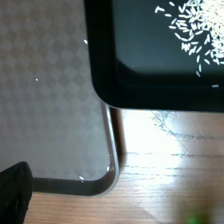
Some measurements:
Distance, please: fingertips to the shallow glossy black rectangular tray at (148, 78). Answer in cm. roughly 14.1 cm
